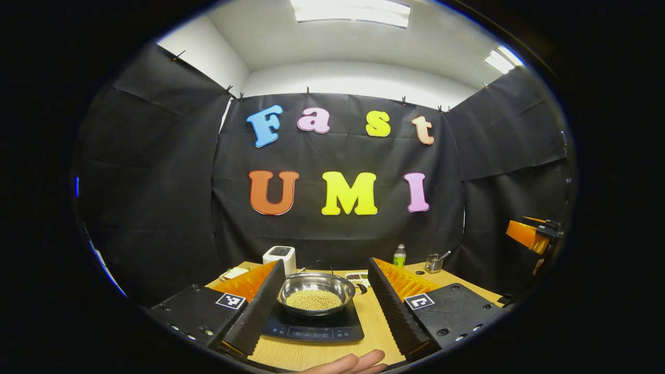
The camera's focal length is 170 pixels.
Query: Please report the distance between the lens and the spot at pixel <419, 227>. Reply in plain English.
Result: I'd estimate 37.8 inches.
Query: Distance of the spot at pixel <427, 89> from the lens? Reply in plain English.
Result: 48.0 inches or so.
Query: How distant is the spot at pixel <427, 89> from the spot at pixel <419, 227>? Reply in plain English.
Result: Approximately 62.3 inches.
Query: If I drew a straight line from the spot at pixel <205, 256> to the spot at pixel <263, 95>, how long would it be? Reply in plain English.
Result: About 52.1 inches, straight-line.
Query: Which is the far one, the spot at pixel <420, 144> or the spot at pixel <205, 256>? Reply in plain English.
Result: It would be the spot at pixel <420, 144>.
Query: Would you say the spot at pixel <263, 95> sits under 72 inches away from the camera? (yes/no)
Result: yes
